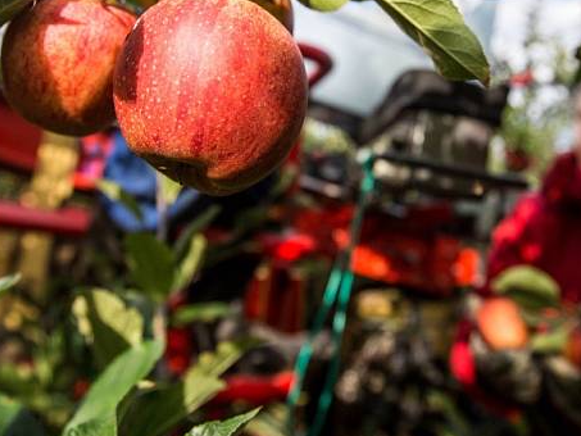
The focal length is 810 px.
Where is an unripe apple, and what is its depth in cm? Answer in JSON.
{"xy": [210, 90], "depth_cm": 30.8}
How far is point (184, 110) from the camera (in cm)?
30.7
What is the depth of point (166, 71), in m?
0.31
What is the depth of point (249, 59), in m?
0.31
